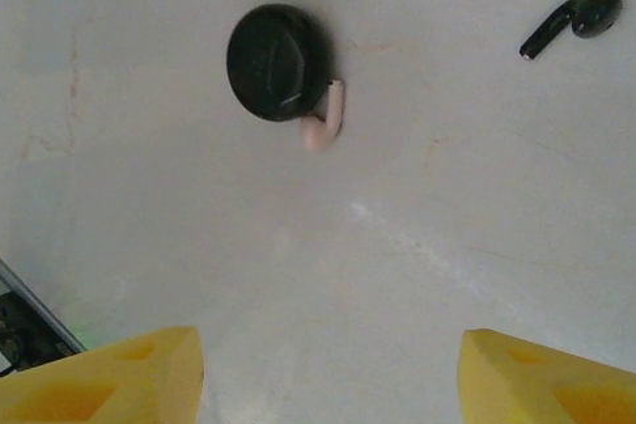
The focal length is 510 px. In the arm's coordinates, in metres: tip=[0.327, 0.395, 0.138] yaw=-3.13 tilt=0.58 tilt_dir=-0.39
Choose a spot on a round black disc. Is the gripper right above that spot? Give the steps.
Round black disc: at (280, 64)
Spot straight below the gripper: (494, 192)
Offset right in the image ≈ -0.083 m
Offset up in the image ≈ 0.045 m
Image right, in the arm's axes = (cos(yaw), sin(yaw)) = (cos(-3.13), sin(-3.13)) = (-1.000, -0.012)
Image up, in the arm's axes = (-sin(yaw), cos(yaw)) = (0.012, -1.000)
Move = offset right × image right + offset up × image up = -0.083 × (-1.000, -0.012) + 0.045 × (0.012, -1.000) = (0.084, -0.044) m
Goal = tip + move = (0.327, 0.395) + (0.084, -0.044) = (0.411, 0.351) m
Length of the move = √(0.084² + (-0.044)²) = 0.095 m
Lined up (within 0.02 m)? 0.095 ≥ 0.02, so no
